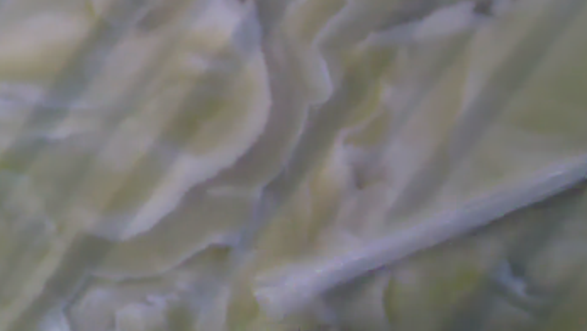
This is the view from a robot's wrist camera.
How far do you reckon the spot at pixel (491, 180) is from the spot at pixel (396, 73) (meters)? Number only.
0.049

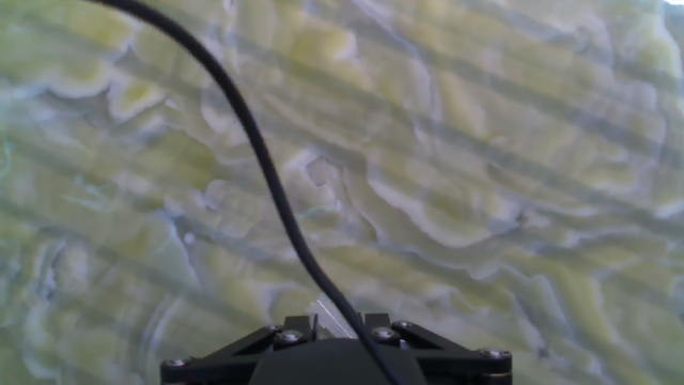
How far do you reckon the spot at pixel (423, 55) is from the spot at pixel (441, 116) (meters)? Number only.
0.040

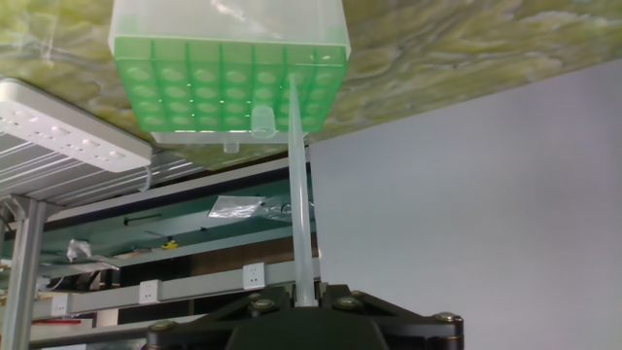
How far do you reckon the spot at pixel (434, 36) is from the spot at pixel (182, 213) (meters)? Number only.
1.021

